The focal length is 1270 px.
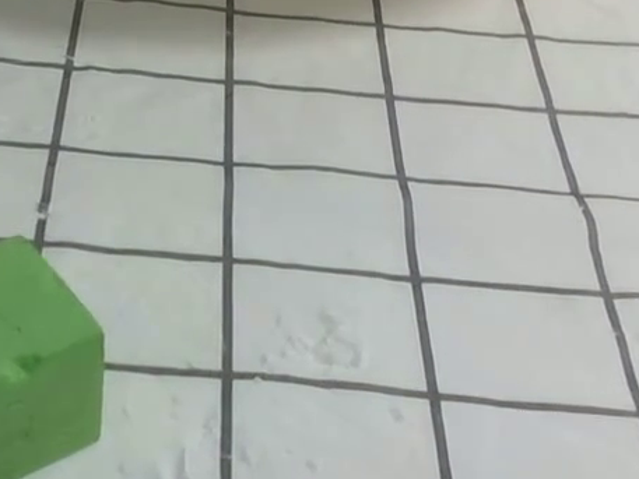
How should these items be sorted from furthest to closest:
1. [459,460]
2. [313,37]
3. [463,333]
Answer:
[313,37]
[463,333]
[459,460]

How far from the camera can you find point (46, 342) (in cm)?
23.7

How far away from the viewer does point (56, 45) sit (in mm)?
378

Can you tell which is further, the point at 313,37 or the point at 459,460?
the point at 313,37

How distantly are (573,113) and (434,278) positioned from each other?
0.301 ft

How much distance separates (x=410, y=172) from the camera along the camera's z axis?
35.5 cm

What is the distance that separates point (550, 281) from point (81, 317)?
13.4 centimetres

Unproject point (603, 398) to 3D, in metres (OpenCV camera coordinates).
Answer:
(0.064, 0.037, 0.301)

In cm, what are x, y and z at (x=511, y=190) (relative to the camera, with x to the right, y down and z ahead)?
(5.1, -1.3, 35.5)

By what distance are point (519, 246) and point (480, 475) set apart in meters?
0.079

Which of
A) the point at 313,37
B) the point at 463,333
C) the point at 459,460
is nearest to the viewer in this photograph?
the point at 459,460

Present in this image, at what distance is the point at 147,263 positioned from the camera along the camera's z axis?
1.020 ft

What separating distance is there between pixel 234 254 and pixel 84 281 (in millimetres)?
39

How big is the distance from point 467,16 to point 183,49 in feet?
0.316

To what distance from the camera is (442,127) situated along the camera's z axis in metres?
0.374

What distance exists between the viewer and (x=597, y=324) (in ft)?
1.050

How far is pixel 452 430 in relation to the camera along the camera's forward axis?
285 mm

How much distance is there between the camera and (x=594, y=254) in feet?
1.116

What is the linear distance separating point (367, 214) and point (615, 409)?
8.1 cm

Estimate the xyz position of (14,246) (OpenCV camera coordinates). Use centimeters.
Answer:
(-6.2, 0.1, 25.5)

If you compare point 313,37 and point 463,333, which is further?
point 313,37

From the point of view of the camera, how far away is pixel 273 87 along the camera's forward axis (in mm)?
378
